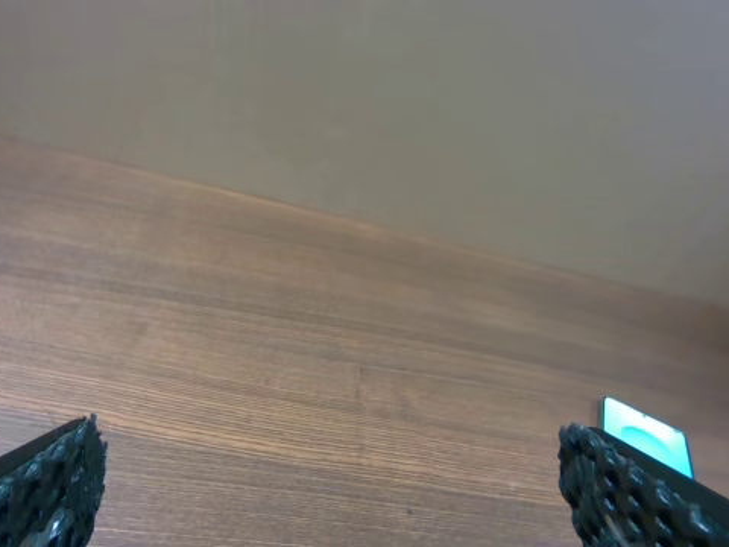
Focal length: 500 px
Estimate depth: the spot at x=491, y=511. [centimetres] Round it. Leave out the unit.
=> 31
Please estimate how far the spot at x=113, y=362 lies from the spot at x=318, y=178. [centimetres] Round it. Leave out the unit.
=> 35
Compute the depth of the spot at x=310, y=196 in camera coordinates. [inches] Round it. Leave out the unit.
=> 24
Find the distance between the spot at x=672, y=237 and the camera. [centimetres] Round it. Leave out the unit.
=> 68
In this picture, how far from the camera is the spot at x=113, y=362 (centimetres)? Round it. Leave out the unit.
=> 32
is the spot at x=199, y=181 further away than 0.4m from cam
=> Yes
